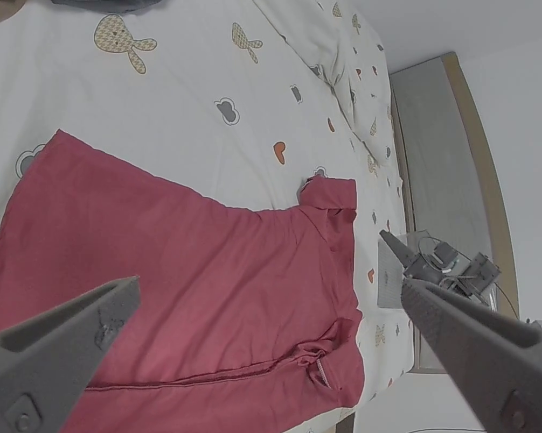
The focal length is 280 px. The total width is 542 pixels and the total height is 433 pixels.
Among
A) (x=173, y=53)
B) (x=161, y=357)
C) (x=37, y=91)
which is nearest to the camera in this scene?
(x=37, y=91)

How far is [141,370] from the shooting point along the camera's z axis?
0.844 ft

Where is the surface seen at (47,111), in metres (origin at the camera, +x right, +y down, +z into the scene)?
(-0.212, -0.087, 0.204)

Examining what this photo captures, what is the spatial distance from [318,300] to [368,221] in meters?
0.373

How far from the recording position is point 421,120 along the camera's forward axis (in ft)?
4.075

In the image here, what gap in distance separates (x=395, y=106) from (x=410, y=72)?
240mm

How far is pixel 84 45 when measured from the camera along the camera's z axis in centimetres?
22.7

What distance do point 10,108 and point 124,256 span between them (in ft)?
0.574

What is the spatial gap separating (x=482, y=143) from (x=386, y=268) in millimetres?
815

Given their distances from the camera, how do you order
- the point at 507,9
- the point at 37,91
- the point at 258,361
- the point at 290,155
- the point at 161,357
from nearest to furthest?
the point at 37,91 → the point at 161,357 → the point at 258,361 → the point at 290,155 → the point at 507,9

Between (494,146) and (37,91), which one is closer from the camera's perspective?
(37,91)

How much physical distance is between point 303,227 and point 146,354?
319 mm

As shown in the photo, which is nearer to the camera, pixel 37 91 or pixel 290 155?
pixel 37 91

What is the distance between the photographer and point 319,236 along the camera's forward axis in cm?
53.2

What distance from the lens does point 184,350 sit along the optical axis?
0.988 feet

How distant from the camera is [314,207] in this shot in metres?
0.514

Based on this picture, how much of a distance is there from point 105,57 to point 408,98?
149.0 cm

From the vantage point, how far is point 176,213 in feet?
1.022

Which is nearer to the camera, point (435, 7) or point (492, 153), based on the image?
point (435, 7)

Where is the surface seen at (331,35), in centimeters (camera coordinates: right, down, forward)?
(15.8, -44.7, 59.6)

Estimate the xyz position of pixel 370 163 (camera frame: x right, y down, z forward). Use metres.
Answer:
(0.339, -0.171, 0.904)

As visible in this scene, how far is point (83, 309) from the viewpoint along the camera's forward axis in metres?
0.071

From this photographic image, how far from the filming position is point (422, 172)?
3.897 feet
